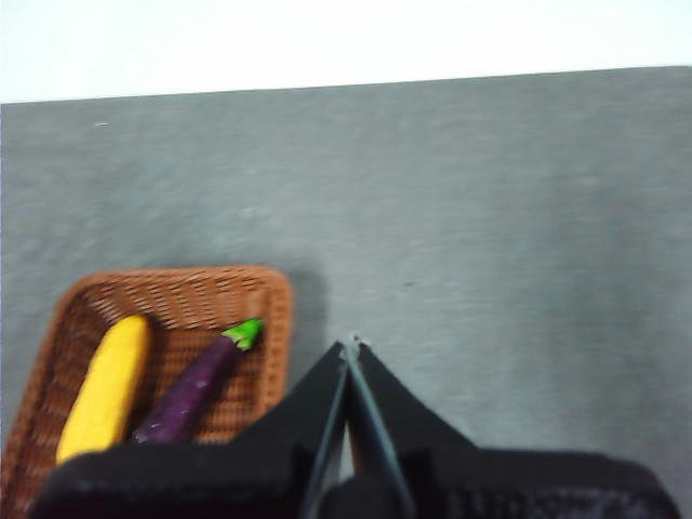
Check if the yellow corn cob at column 108, row 384 is closer to camera than the spot at pixel column 176, row 56.
=> yes
From this vantage point, how far off is the spot at pixel column 441, row 238? Give it in mm.
=> 476 millimetres
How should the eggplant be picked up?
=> Grip gently across its middle
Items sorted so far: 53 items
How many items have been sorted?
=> 53 items
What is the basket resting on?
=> A grey surface
What is the distance between the camera and the brown woven wicker basket at column 173, row 297? Give it in mm.
=> 408 millimetres
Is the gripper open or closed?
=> The gripper looks closed, with its finger tips together.
